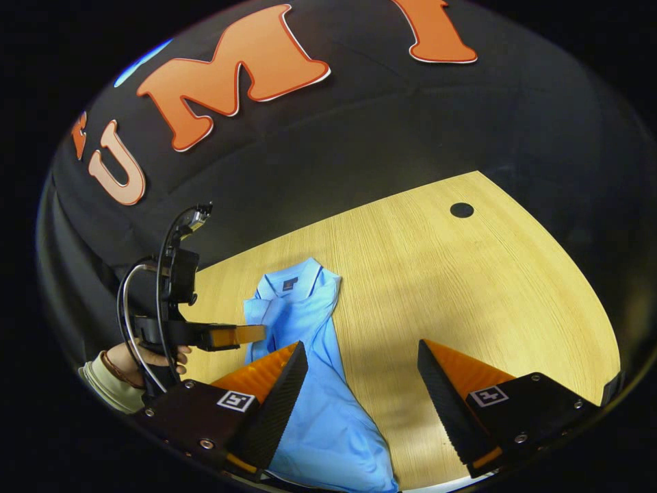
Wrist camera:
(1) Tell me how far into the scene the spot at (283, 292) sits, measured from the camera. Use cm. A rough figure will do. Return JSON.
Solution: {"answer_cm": 48}
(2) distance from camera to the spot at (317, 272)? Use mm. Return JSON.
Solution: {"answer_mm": 468}
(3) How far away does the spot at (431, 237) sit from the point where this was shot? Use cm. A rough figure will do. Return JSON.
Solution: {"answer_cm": 41}
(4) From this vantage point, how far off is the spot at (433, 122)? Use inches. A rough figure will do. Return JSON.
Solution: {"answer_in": 14}
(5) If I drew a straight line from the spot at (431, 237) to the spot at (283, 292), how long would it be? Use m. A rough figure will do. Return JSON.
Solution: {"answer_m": 0.35}
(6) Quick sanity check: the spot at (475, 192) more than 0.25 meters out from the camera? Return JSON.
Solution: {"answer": true}
